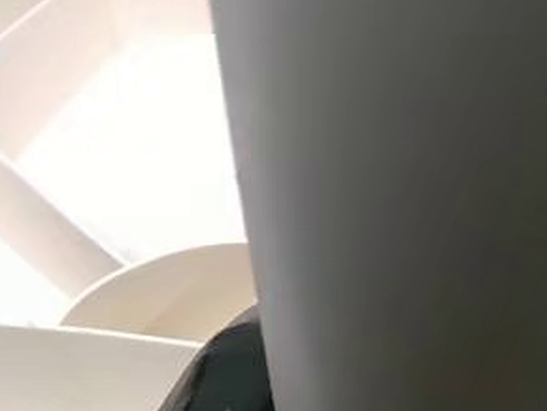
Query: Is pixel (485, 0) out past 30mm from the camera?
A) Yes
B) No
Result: A)
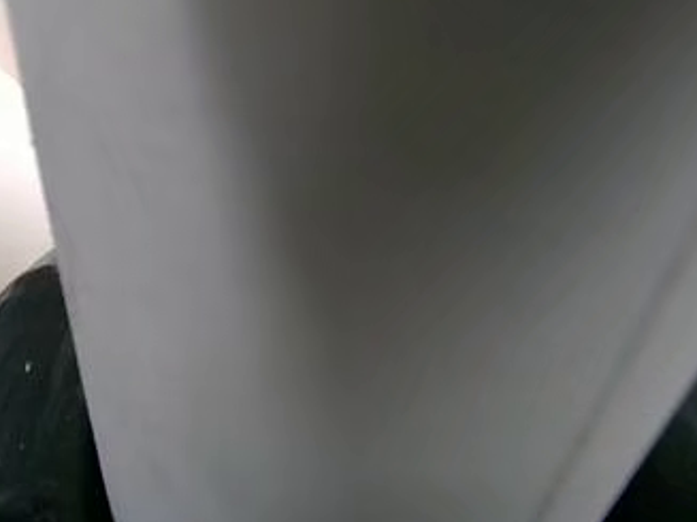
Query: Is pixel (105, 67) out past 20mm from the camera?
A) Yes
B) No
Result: A)
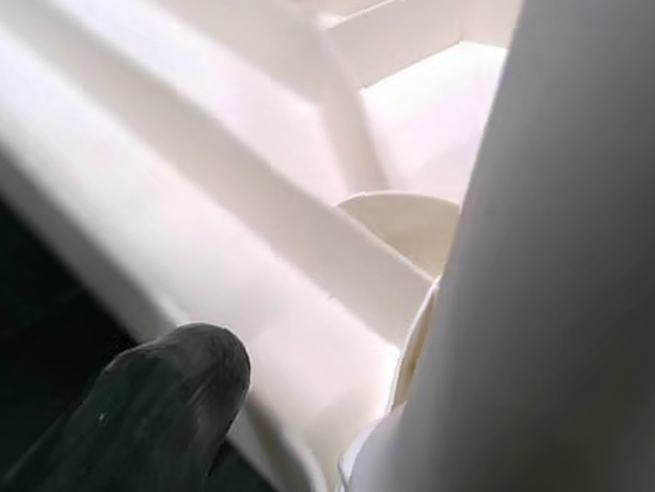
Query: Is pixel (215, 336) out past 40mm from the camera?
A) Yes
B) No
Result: A)
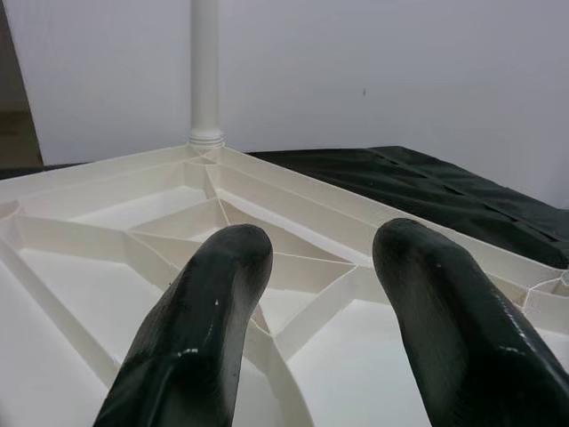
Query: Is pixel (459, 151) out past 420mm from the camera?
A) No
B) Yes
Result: B)
